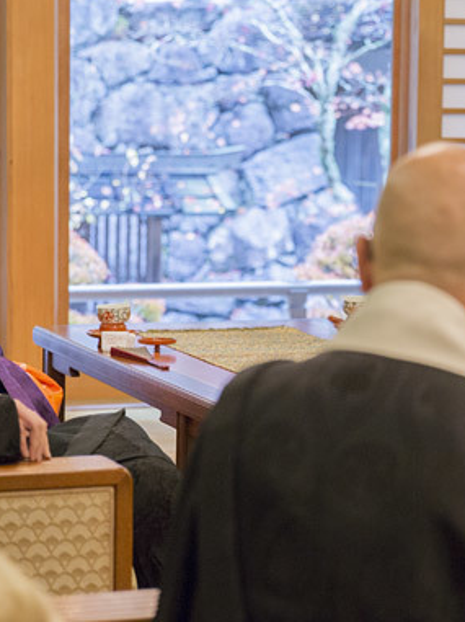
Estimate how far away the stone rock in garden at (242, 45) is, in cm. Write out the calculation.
Edges: (206, 44), (275, 44)
Actual span ≈ 27.6 cm
Apparent span = 275 − 206 = 69 px
Focal length ≈ 1400 px
Distance from the camera = focal length × actual span ÷ apparent span = 1400 × 27.6 ÷ 69 = 560.0 cm
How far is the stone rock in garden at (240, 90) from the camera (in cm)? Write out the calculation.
Edges: (213, 92), (259, 92)
Actual span ≈ 18.8 cm
Apparent span = 259 − 213 = 46 px
Distance from the camera = focal length × actual span ÷ apparent span = 1400 × 18.8 ÷ 46 = 572.2 cm
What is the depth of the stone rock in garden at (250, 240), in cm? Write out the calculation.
Edges: (207, 245), (294, 245)
Actual span ≈ 35.6 cm
Apparent span = 294 − 207 = 87 px
Distance from the camera = focal length × actual span ÷ apparent span = 1400 × 35.6 ÷ 87 = 572.9 cm
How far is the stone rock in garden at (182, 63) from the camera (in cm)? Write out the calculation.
Edges: (147, 74), (217, 74)
Actual span ≈ 27.6 cm
Apparent span = 217 − 147 = 70 px
Distance from the camera = focal length × actual span ÷ apparent span = 1400 × 27.6 ÷ 70 = 552.0 cm
